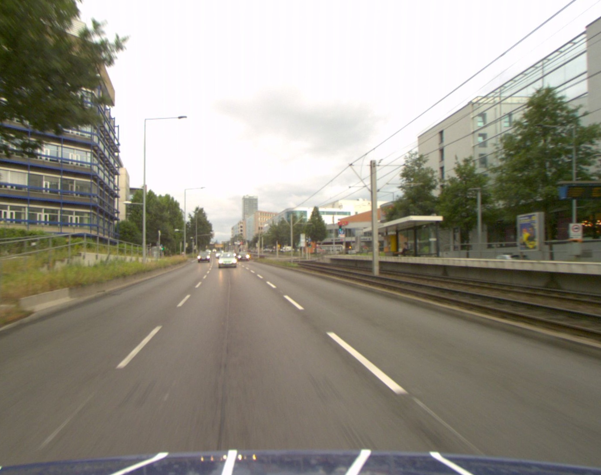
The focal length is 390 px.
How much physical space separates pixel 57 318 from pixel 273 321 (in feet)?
19.2

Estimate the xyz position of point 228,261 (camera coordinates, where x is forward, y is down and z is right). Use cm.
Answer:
(3630, 233, -701)

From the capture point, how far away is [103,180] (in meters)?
50.0

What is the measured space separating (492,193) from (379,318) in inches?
1738

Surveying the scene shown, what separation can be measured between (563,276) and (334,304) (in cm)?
1078

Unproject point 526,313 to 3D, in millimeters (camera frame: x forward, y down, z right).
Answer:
(11631, 2050, 5816)

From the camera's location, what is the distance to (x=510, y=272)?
67.6 ft

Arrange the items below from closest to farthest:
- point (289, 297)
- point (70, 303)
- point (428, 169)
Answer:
point (70, 303) → point (289, 297) → point (428, 169)

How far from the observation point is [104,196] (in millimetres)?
51655

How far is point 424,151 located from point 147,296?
217 feet

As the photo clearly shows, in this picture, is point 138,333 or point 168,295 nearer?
point 138,333

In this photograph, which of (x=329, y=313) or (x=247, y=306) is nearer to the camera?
(x=329, y=313)

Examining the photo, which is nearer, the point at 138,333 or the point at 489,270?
the point at 138,333

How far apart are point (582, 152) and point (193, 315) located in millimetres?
38892

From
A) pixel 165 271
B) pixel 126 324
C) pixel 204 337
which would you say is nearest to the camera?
pixel 204 337

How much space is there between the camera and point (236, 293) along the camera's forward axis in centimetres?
1466

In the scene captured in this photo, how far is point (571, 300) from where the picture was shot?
48.9ft

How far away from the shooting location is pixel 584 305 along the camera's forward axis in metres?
12.7

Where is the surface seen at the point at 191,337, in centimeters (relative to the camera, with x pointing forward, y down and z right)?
(744, 197, -219)

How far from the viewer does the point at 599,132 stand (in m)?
35.4

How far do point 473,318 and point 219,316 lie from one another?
6.42 meters

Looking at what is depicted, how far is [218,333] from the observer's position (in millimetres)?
7682

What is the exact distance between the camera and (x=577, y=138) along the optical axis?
1390 inches
